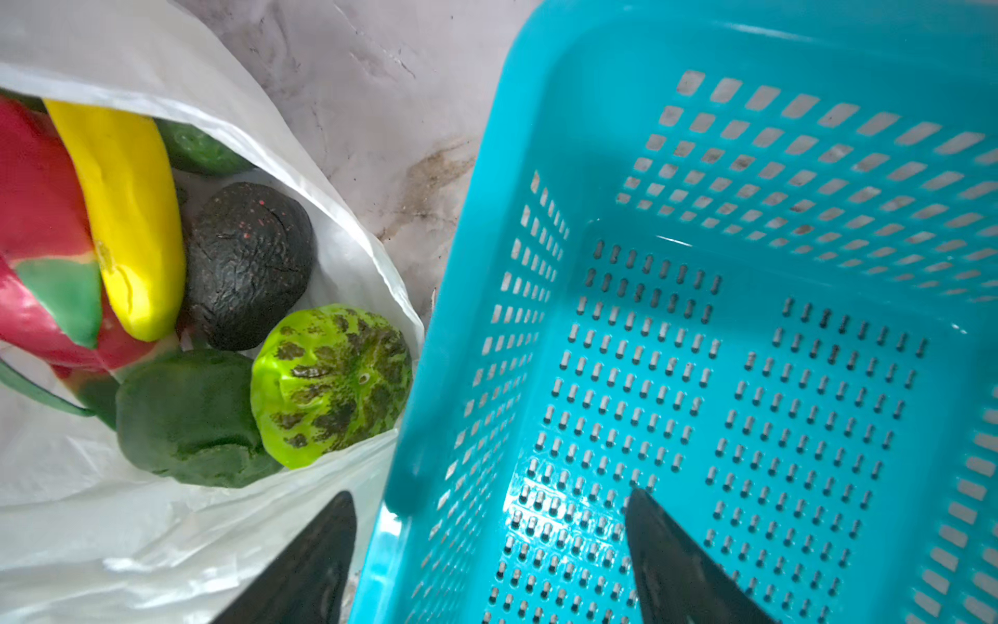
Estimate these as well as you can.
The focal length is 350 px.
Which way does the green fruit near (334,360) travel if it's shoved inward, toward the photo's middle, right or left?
Right.
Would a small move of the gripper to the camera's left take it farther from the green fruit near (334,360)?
No.
